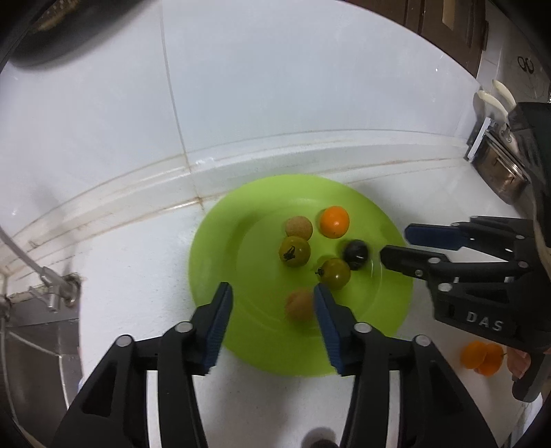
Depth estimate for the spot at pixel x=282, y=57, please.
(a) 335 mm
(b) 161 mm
b
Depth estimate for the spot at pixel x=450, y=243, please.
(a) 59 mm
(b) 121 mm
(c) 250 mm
b
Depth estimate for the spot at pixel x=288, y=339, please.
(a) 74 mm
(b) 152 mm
b
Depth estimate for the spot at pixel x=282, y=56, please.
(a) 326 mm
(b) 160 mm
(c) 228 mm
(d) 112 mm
b
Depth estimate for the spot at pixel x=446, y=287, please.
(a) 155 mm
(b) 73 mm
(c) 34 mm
b
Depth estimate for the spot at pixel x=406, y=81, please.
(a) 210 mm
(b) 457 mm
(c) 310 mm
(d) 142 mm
a
